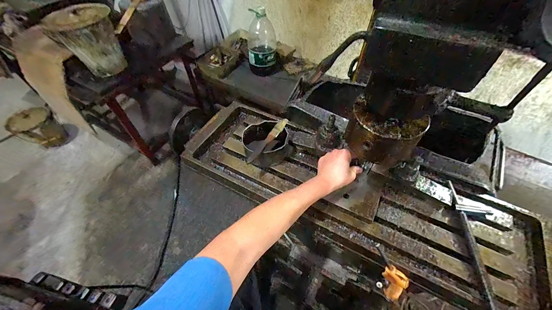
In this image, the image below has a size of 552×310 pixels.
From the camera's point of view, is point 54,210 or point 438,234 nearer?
point 438,234

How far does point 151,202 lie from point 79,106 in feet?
2.94

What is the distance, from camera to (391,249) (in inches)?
17.93

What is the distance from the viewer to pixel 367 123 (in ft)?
1.27

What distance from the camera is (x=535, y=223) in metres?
0.49

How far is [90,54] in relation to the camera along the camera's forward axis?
104.3 centimetres

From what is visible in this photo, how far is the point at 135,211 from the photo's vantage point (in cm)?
146.6

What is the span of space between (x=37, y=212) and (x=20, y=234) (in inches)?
6.40

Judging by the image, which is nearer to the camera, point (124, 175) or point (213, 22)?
point (124, 175)

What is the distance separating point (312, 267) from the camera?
0.60 m

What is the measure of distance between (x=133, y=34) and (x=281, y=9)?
0.96 meters

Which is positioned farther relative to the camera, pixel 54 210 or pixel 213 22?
pixel 213 22

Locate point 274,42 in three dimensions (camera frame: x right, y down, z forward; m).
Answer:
(-0.007, -0.698, 1.443)

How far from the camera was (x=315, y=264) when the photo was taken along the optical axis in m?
0.60

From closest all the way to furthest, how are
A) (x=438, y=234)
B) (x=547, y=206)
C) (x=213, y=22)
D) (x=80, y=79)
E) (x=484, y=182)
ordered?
(x=438, y=234) < (x=484, y=182) < (x=80, y=79) < (x=547, y=206) < (x=213, y=22)

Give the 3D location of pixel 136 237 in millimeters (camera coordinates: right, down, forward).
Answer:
(-796, 472, 1323)

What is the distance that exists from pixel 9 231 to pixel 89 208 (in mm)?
509

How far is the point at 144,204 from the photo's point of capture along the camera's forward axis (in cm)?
149.2

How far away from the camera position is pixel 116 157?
163.6cm

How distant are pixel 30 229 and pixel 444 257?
2102 millimetres

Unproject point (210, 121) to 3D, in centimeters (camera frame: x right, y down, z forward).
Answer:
(-19.0, -9.8, 67.7)

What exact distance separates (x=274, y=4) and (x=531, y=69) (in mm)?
1498

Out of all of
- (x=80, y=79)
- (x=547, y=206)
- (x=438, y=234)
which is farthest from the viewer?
(x=547, y=206)
